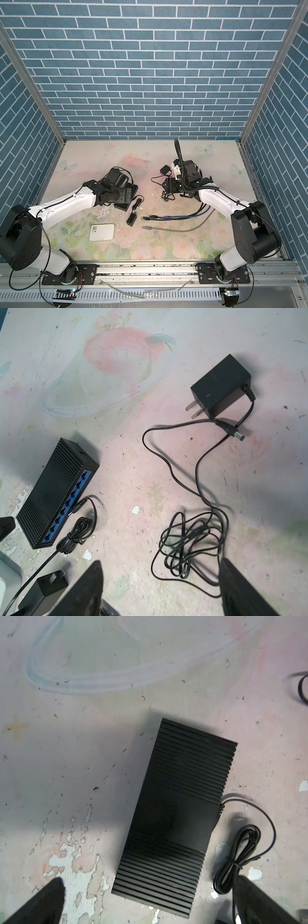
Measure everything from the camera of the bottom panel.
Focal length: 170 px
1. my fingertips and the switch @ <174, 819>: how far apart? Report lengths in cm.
5.8 centimetres
